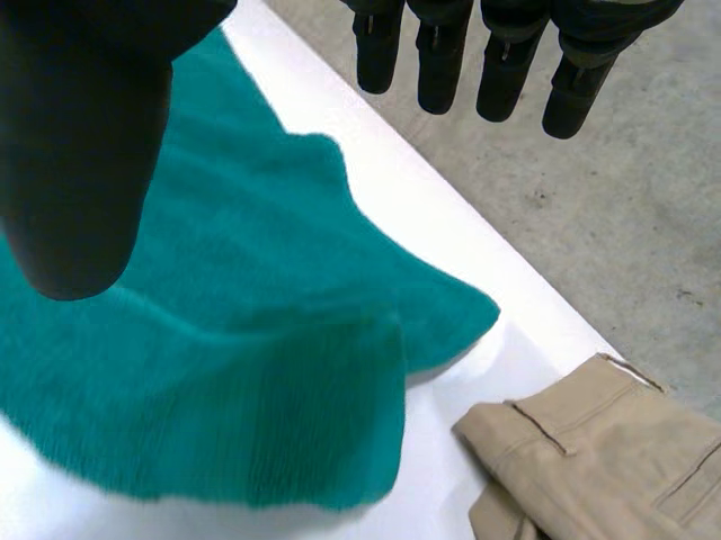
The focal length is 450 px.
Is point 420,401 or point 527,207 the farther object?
point 527,207

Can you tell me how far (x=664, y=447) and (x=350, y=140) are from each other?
0.480 meters

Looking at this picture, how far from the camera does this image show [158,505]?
0.644ft

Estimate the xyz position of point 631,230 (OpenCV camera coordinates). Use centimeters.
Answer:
(33.6, -4.4, 53.8)

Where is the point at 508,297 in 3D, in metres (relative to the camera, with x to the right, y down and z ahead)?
(0.176, 0.036, 0.514)

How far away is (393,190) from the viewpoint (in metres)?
0.570

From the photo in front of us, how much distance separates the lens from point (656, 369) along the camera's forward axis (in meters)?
0.556

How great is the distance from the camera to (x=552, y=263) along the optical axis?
1.982 ft

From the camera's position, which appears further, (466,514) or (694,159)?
(694,159)

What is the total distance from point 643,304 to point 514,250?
6.74 inches

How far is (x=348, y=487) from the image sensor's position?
0.780ft

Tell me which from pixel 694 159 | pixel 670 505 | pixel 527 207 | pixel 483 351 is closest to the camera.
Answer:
pixel 670 505

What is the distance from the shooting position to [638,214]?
0.530 m

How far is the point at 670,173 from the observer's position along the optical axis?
50.2 centimetres

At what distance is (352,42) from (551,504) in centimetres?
69.4

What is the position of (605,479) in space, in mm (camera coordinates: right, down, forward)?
(150, 129, 264)

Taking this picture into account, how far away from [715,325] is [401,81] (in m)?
0.523

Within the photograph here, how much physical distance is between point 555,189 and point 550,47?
176mm

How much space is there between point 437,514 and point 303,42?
734 mm

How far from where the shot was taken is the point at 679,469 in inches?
11.08

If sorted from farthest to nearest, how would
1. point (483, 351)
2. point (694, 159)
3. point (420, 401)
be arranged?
point (694, 159) → point (483, 351) → point (420, 401)

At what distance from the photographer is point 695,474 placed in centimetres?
27.9

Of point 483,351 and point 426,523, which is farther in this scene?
point 483,351
